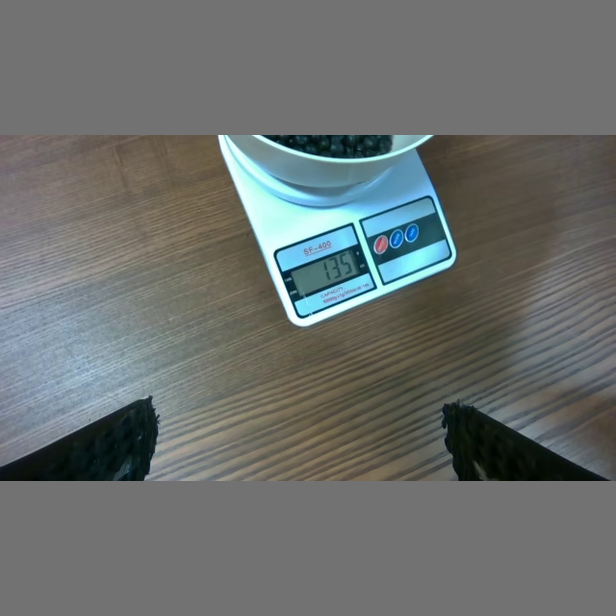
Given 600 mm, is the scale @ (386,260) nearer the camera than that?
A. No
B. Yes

B. Yes

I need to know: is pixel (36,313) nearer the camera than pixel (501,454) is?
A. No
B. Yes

A. No

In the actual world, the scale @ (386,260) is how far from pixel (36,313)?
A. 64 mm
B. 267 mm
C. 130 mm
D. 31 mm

B. 267 mm

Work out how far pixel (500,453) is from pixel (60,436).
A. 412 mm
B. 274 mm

B. 274 mm

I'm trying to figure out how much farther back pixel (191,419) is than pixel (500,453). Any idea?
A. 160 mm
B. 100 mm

A. 160 mm

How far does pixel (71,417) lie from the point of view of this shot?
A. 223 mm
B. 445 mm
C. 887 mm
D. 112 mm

A. 223 mm

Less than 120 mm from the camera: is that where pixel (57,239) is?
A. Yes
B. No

B. No

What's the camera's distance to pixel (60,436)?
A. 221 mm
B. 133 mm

A. 221 mm

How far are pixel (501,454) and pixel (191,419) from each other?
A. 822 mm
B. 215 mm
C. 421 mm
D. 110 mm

B. 215 mm

